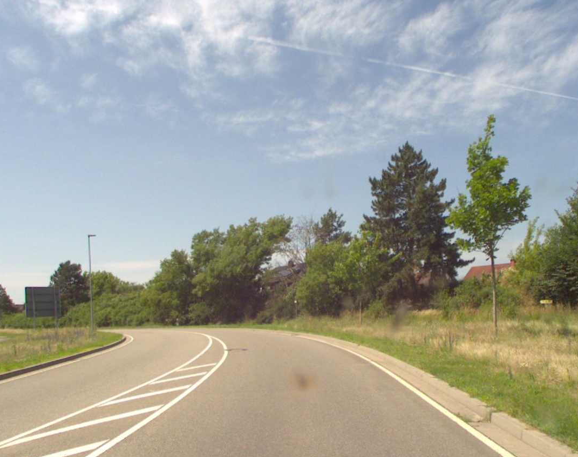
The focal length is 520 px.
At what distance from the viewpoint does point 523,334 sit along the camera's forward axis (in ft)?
47.4

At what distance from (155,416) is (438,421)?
4058mm

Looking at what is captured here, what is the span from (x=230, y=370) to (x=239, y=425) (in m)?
6.32

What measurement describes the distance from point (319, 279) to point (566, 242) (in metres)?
19.4

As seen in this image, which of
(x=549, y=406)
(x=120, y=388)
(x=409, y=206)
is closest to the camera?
(x=549, y=406)

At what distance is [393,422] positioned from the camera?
21.7ft

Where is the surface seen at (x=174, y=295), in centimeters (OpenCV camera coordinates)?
(-1409, 823, 6478)

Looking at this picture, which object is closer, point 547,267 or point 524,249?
point 547,267

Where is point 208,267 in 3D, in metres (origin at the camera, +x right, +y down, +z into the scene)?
(-8.48, 4.18, 56.04)

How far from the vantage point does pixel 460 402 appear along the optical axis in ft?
26.1

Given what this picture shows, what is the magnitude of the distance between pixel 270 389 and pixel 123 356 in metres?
11.3

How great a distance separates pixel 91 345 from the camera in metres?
24.0

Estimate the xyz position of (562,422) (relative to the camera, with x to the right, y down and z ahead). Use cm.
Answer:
(304, 211, 551)

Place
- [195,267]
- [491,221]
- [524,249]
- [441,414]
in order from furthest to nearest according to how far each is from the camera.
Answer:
[195,267] > [524,249] > [491,221] > [441,414]

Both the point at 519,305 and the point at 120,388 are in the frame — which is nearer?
the point at 120,388

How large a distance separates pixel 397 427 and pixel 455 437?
0.79m

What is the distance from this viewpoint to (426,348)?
15.1 metres

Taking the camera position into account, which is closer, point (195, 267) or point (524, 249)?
point (524, 249)

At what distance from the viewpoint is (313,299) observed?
45779 mm

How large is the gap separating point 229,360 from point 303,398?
284 inches

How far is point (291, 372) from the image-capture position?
479 inches

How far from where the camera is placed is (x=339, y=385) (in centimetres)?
984

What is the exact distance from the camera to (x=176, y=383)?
10761 millimetres
